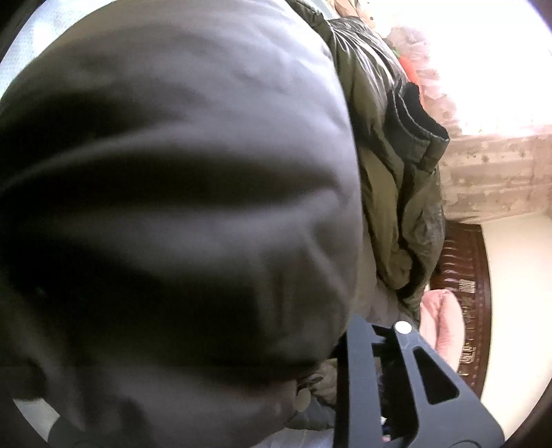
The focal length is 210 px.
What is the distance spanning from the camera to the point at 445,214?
4.367ft

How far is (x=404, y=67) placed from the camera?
781 millimetres

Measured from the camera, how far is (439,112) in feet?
3.021

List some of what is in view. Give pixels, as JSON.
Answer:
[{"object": "pale patterned curtain", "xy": [489, 172]}]

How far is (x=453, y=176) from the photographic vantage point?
1117 mm

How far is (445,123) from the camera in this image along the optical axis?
37.09 inches

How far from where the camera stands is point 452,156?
1.050 meters
